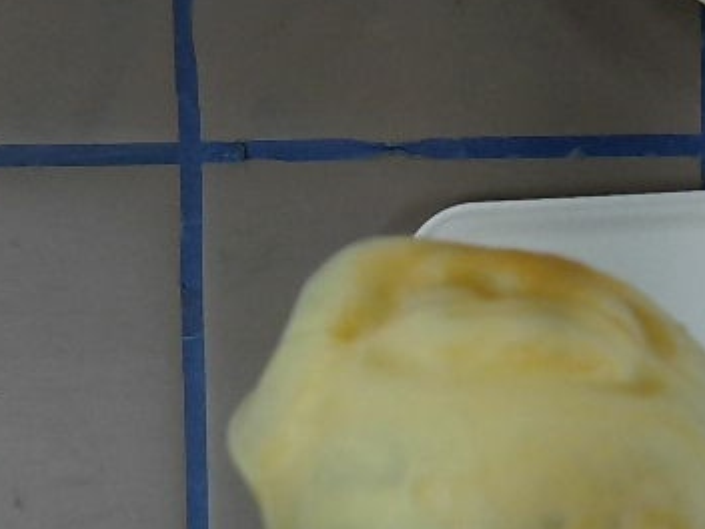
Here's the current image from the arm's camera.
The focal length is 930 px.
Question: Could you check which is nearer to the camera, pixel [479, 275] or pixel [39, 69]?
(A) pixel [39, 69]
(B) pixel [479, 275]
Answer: B

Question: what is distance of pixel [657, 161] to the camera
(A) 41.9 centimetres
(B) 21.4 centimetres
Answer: A

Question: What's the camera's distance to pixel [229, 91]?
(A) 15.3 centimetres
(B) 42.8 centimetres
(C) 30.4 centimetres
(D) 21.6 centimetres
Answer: B

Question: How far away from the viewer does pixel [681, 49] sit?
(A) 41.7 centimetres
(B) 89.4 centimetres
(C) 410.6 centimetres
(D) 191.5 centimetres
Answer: A

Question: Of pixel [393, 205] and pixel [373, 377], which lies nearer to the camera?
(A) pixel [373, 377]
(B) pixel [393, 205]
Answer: A

